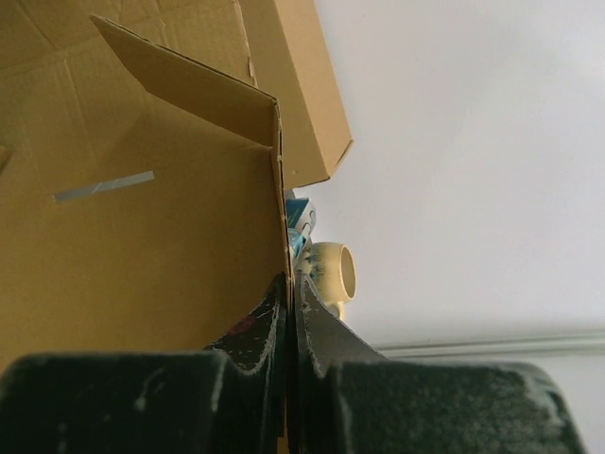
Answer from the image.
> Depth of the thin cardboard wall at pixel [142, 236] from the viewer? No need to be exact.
7 inches
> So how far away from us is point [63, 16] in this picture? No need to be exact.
7 inches
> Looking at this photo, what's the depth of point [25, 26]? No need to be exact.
7 inches
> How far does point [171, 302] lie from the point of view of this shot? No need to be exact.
7 inches
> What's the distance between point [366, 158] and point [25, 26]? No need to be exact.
20 inches
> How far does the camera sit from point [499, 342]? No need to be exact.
29 inches
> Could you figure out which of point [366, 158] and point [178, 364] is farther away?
Point [366, 158]
